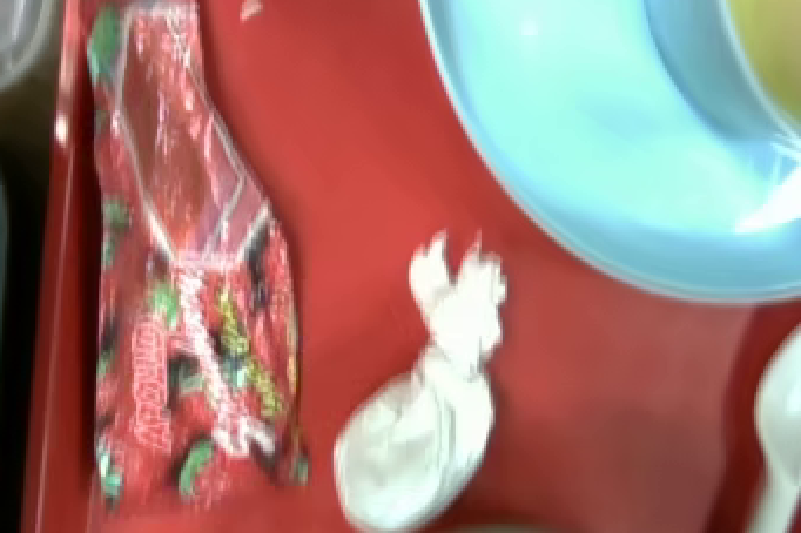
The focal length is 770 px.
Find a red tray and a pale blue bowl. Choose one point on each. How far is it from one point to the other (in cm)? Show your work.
Red tray: pixel (623, 463), depth ≈ 23.3 cm
Pale blue bowl: pixel (661, 172), depth ≈ 20.3 cm
Difference in the image plane ≈ 8.1 cm
Depth difference = 23.3 − 20.3 = 3.0 cm
Total distance = √(difference in the image plane² + depth difference²) = √(8.1² + 3.0²) = 8.6 cm
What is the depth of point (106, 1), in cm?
16.9
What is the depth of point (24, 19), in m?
0.170
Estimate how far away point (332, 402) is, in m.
0.215
